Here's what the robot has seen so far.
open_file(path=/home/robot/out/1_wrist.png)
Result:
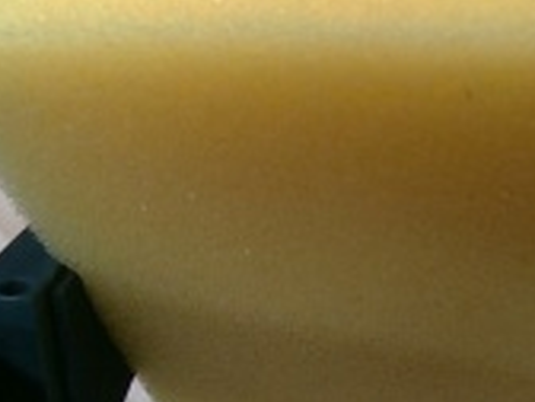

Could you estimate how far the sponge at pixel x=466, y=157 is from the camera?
~0.043 metres
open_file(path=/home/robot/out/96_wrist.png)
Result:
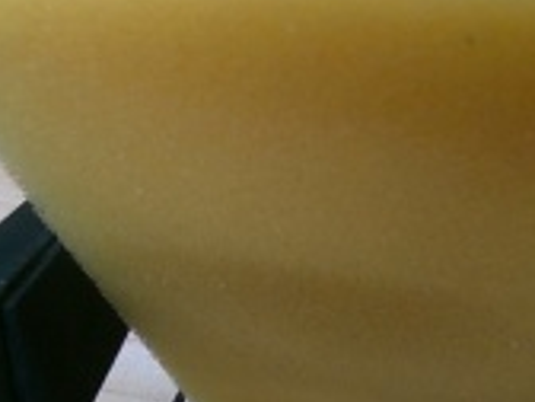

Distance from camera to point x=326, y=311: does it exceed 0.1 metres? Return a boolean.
False
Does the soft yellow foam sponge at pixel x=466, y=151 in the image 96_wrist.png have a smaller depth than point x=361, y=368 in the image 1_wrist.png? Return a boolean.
True
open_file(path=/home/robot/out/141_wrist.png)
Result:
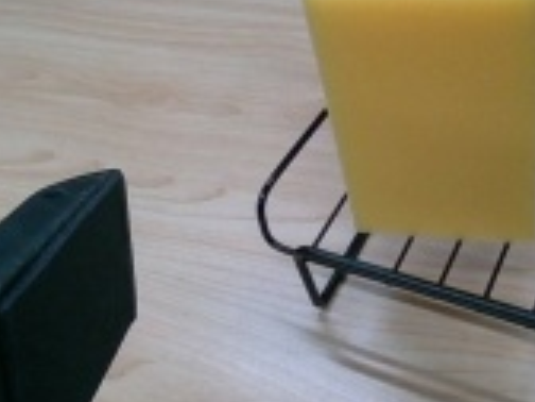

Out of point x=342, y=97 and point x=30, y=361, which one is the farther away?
Point x=342, y=97
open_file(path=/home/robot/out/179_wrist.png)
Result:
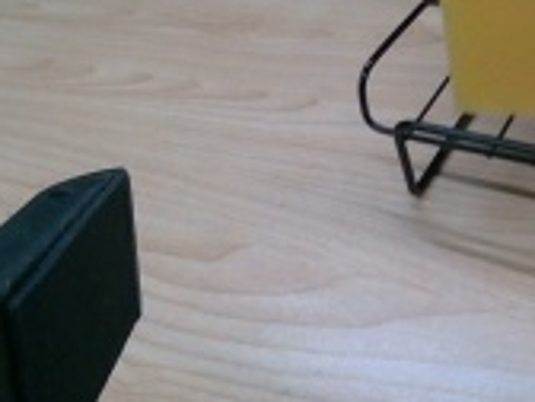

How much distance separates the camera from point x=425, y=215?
~0.284 metres
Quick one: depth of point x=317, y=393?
~0.245 metres
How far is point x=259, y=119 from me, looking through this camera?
~0.365 metres
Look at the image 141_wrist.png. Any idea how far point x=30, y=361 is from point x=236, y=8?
~0.431 metres
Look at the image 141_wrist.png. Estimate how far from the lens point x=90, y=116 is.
~0.436 metres
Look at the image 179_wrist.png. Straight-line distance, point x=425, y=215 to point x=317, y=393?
~0.088 metres
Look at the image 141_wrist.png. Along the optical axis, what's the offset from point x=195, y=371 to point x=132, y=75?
~0.162 metres
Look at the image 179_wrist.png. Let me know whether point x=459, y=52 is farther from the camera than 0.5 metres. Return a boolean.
False
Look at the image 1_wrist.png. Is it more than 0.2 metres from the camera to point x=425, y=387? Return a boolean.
False
